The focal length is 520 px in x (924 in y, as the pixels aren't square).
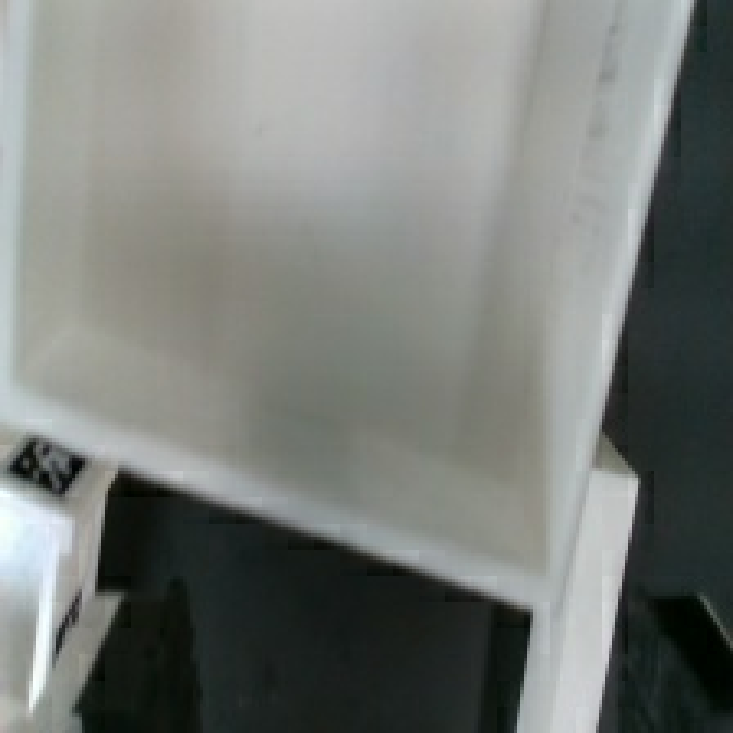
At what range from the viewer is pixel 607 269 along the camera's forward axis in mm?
104

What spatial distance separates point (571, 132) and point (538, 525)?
51mm

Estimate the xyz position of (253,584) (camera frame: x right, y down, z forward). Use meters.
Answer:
(-0.054, 0.057, 0.236)

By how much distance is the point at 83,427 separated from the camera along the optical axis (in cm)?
9.7

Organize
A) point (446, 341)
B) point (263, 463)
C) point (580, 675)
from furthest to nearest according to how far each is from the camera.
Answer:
1. point (580, 675)
2. point (446, 341)
3. point (263, 463)

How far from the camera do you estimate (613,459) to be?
0.214 meters

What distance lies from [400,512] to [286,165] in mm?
51

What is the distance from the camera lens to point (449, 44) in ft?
0.382

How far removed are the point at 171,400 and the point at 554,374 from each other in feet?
0.277

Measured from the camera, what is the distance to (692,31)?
21.3 cm

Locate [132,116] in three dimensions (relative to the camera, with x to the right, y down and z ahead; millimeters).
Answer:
(-53, -30, 114)

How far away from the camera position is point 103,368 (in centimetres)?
11.0

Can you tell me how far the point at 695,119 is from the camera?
0.219m

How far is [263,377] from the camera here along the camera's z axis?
12.3 cm

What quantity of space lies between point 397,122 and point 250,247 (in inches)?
1.47

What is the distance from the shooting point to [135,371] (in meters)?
0.114

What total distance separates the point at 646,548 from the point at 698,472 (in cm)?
3.1

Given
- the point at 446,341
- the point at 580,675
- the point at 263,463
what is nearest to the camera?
the point at 263,463

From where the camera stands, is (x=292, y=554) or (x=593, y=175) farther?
(x=292, y=554)

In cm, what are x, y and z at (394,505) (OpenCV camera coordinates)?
(0.5, 1.7, 10.8)

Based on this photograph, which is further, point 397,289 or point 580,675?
point 580,675

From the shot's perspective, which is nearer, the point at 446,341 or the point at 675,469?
the point at 446,341

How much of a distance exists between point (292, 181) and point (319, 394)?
2.9 cm
